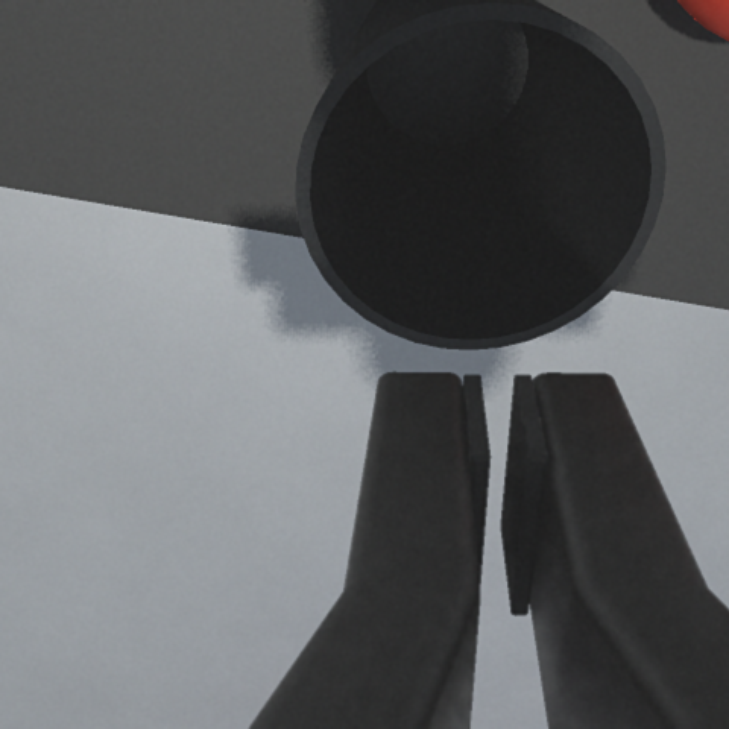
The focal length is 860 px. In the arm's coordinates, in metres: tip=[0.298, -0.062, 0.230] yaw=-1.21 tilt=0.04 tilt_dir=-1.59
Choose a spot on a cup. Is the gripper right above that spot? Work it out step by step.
Cup: at (479, 172)
Going straight down, the gripper lands at: (416, 31)
Gap right in the image ~ 0.018 m
Gap up in the image ~ -0.035 m
Image right, in the arm's axes = (cos(yaw), sin(yaw)) = (cos(-1.21), sin(-1.21)) = (0.353, -0.936)
Image up, in the arm's axes = (-sin(yaw), cos(yaw)) = (0.936, 0.353)
Move = gap right * image right + gap up * image up = 0.018 * (0.353, -0.936) + (-0.035) * (0.936, 0.353) = (-0.026, -0.029) m
New position = tip + move = (0.298, -0.062) + (-0.026, -0.029) = (0.272, -0.091) m
Length of the move = sqrt((-0.026)**2 + (-0.029)**2) = 0.039 m
Lined up (within 0.02 m)? 0.039 >= 0.02, so no
